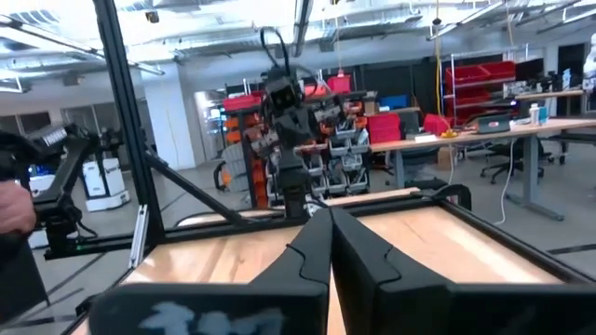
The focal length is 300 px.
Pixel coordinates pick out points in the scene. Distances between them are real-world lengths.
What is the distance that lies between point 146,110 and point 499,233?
5954 mm

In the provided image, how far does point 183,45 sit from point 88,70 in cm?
160.9

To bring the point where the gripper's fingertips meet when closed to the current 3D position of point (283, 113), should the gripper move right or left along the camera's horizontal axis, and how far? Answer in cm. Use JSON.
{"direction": "left", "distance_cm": 4.0}

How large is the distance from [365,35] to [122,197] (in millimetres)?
4611

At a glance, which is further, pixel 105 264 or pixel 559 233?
pixel 105 264

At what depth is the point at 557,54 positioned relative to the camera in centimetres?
495.4

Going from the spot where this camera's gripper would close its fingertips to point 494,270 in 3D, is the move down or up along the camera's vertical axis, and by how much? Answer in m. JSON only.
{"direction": "down", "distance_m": 0.143}

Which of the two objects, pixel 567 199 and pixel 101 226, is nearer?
pixel 567 199

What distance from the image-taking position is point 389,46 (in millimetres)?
5196

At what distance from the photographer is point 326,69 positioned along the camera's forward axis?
17.172 feet

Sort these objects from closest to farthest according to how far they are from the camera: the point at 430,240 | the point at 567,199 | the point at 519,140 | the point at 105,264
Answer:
the point at 430,240, the point at 105,264, the point at 567,199, the point at 519,140

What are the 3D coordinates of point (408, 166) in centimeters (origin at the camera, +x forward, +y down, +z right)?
(336.2, -3.7, 121.1)

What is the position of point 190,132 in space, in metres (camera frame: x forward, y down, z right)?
(5.551, -0.683, -2.035)

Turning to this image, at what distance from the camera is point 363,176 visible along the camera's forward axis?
2.572m

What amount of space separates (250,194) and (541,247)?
2.436 metres

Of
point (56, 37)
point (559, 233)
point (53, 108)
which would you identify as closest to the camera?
point (559, 233)

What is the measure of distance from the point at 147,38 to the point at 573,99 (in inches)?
234.08

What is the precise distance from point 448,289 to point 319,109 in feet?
1.723

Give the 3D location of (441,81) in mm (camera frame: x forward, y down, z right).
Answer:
(4364, -1287, 2069)

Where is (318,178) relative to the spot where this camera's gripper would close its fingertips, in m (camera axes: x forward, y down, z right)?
(2.458, 0.056, 0.148)

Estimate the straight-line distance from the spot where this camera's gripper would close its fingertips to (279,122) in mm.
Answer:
422

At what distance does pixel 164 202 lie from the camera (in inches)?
152.89

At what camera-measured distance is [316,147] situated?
250.8 centimetres

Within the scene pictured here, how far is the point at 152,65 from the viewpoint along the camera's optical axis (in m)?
5.363

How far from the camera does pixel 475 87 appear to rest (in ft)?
13.913

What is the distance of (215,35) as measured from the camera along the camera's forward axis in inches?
201.88

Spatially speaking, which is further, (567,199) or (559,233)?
(567,199)
